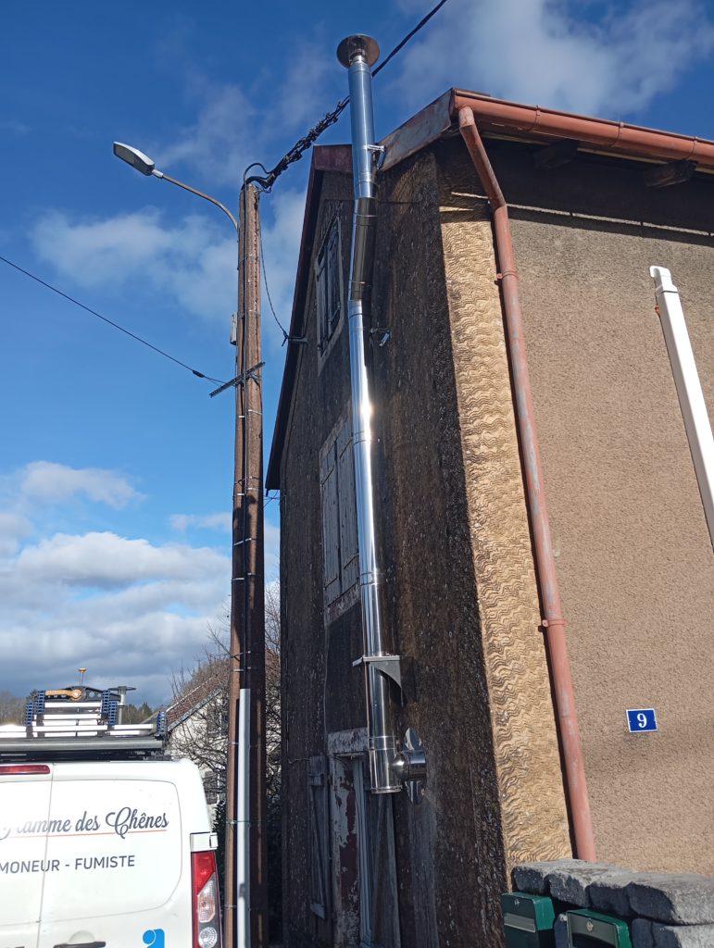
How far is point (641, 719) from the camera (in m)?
3.613
